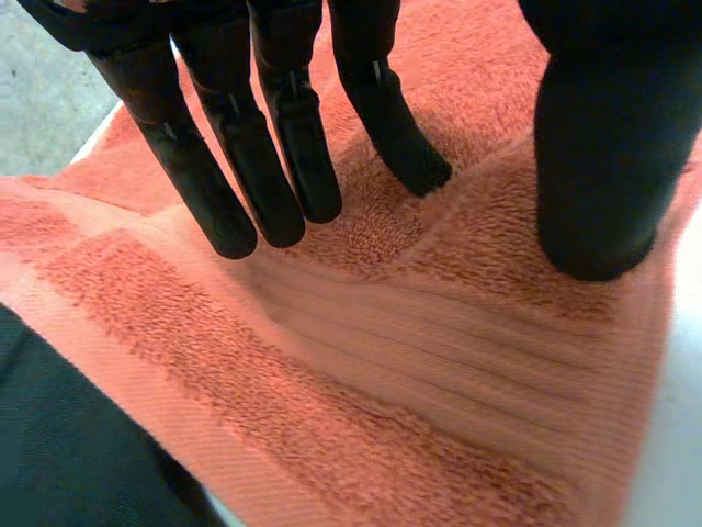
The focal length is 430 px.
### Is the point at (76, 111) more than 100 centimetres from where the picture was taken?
no

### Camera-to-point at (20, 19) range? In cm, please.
49.9 centimetres

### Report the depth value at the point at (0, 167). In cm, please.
52.0 centimetres

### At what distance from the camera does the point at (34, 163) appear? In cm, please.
54.0 centimetres

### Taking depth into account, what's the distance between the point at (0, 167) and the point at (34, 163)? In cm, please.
3.5 centimetres

